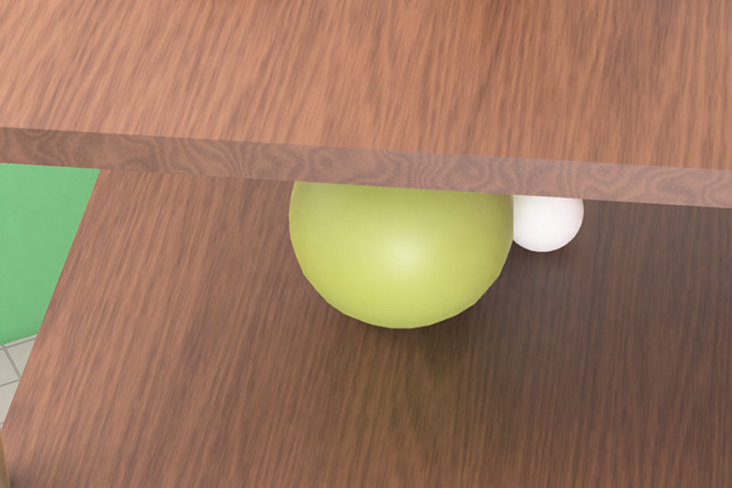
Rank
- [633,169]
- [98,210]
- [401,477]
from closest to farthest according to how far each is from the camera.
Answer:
[633,169] → [401,477] → [98,210]

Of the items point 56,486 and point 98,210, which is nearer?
point 56,486

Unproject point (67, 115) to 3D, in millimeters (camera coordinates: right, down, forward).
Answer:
(-84, -36, 700)

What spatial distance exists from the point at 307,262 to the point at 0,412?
48.3cm

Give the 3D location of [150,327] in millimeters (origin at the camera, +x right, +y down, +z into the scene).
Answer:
(-74, 29, 849)

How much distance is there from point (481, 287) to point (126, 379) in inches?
4.82

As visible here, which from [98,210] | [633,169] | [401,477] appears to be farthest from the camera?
[98,210]

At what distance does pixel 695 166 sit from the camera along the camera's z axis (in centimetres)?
67.1

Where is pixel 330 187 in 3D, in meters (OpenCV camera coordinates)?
(-0.012, -0.018, 0.808)

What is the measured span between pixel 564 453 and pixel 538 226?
9.6 cm

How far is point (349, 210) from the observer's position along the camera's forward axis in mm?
802

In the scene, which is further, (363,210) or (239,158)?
(363,210)

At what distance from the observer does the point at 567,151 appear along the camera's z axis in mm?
678

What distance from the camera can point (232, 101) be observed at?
702 millimetres

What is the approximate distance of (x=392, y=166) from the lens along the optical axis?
685mm

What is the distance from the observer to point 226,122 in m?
0.69

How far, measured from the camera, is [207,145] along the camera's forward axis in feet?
2.26

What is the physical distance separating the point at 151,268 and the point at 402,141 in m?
0.21

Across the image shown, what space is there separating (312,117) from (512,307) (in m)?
0.18

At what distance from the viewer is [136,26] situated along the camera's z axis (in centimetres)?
73.4

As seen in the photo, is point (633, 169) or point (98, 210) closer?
point (633, 169)

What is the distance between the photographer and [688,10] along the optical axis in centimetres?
73.1

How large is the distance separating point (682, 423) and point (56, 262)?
562mm
